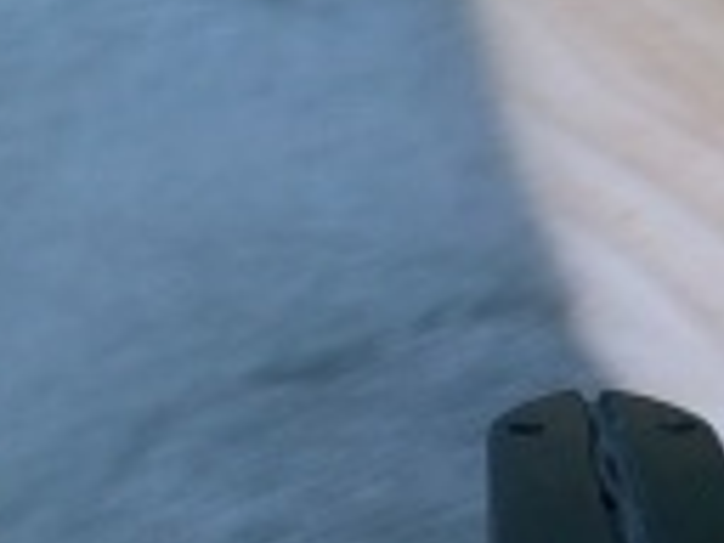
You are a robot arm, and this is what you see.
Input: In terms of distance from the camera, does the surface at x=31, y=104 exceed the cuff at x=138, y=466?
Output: yes
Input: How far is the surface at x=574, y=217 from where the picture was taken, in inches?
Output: 7.4in
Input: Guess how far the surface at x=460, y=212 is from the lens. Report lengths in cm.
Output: 18.1cm
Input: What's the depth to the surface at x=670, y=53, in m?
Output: 0.205m
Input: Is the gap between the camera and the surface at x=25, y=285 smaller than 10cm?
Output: no
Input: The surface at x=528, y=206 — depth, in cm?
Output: 18.6cm
